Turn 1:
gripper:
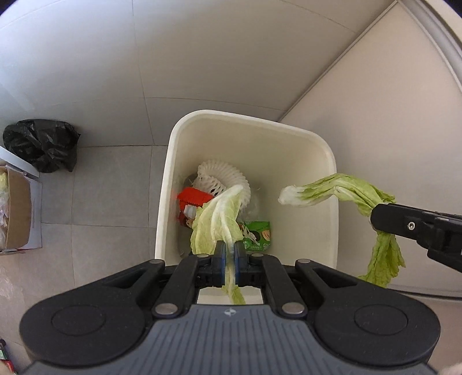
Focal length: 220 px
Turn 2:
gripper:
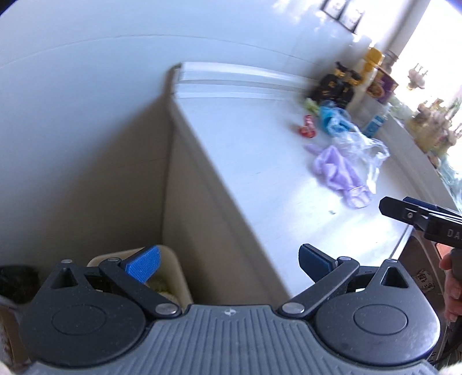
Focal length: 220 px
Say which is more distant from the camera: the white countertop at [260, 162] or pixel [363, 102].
Pixel [363, 102].
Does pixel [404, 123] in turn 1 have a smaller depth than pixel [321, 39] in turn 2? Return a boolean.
True
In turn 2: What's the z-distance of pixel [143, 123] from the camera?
36cm.
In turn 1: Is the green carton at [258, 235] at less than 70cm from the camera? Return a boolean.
True
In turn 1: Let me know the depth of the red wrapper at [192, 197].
29cm.
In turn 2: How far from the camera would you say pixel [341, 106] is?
48cm.
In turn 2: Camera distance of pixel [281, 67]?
40cm.
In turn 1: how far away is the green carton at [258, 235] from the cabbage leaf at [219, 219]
24cm.
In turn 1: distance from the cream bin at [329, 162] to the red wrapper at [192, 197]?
19cm.
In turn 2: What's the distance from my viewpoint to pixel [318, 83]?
49cm.
